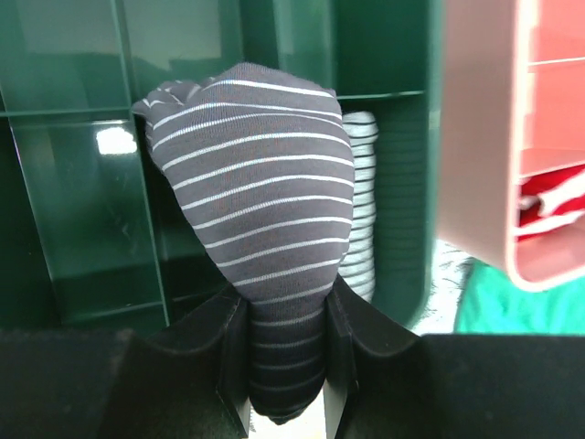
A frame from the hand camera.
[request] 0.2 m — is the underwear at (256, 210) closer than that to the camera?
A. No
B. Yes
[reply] B
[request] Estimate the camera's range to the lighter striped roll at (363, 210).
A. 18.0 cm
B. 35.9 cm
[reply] A
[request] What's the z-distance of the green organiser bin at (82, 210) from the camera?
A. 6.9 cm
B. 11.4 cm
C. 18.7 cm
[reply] C
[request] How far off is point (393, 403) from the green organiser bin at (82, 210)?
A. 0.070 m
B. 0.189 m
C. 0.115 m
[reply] B
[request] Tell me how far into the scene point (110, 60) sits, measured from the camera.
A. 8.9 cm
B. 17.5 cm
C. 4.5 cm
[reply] B
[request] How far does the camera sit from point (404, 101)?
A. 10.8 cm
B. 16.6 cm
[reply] B
